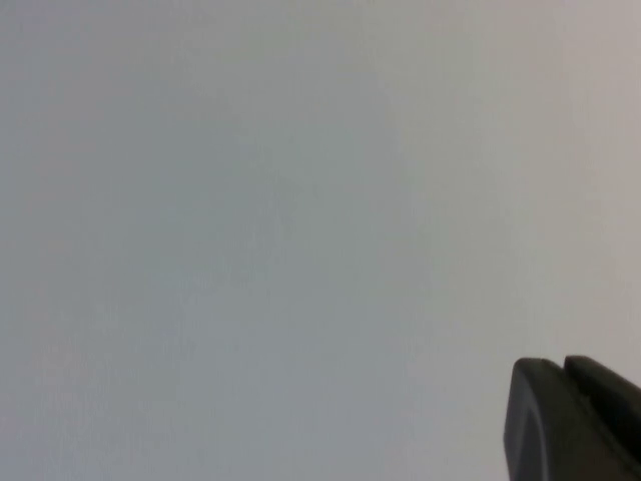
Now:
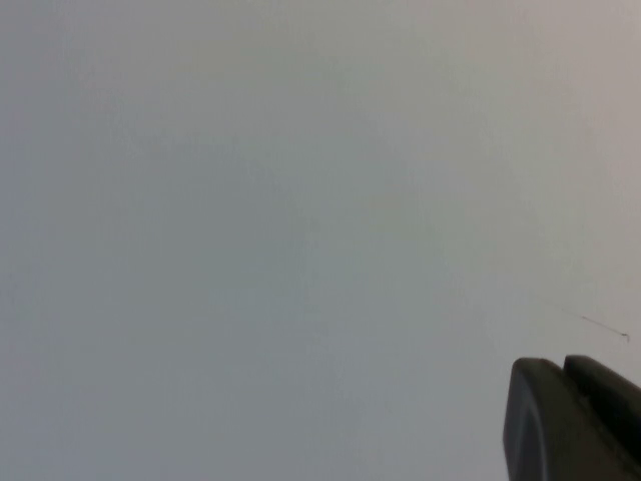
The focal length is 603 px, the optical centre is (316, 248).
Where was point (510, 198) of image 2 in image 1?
[599, 227]
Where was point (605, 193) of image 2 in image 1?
out of view
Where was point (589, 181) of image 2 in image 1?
out of view
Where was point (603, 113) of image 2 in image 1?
out of view
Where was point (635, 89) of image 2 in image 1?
out of view
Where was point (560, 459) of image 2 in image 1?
on the gripper
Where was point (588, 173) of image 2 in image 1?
out of view
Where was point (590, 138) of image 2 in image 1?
out of view
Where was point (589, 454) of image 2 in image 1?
on the gripper
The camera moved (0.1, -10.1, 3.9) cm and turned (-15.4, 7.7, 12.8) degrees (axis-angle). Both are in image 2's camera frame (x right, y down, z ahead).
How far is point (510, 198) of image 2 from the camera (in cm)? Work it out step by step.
Match in image 1: (599, 227)
Lens distortion: small
Without the rotation = (599, 227) rotated by (15.4, -7.7, -12.8) degrees = (489, 11)
Parallax in y = 11 - 198 = -187 px
Pixels from centre = 11 - 248 = -237 px
Depth = (focal length * move down - pixels from centre * move ahead) / parallax = (603 * (-10.1) - (-237) * 3.9) / (-187) = (-6090.3 - (-924.3)) / (-187) = -5166 / (-187) = 27.6 cm
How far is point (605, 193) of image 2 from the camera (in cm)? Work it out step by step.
Match in image 1: out of view, so can't triangulate
Depth by eye ≈ 27.6 cm
